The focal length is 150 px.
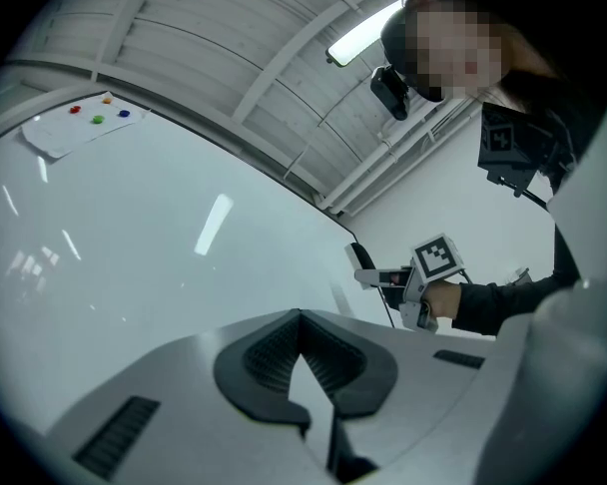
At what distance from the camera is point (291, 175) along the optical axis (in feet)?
5.423

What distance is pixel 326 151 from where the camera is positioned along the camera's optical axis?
1539 millimetres

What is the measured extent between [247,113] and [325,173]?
1.096 metres

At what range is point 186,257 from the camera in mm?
164

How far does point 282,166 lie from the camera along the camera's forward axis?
1495 millimetres

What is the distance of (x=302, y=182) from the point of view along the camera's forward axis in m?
1.769

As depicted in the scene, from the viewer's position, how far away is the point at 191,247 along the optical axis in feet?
0.577

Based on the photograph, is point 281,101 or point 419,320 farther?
point 281,101

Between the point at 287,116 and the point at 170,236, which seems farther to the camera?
the point at 287,116

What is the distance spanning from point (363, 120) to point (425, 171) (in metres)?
0.896

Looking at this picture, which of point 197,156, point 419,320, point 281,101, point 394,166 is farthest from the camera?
point 394,166

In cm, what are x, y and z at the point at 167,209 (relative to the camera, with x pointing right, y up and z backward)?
(-20.1, 4.9, -17.3)

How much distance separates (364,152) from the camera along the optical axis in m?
1.597

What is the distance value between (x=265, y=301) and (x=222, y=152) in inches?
16.71

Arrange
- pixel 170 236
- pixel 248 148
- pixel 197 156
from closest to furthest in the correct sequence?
pixel 170 236 → pixel 197 156 → pixel 248 148

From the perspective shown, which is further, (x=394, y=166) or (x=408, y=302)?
(x=394, y=166)

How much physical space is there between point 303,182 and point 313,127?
0.643 metres

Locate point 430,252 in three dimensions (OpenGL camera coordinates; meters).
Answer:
(0.200, -0.017, -0.197)

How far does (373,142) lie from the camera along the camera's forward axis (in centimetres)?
150.5

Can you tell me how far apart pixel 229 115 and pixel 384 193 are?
1.856 m

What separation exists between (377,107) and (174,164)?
6.313 ft

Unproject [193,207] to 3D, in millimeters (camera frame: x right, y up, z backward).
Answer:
(-181, 58, -210)

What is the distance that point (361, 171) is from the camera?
137.6 cm
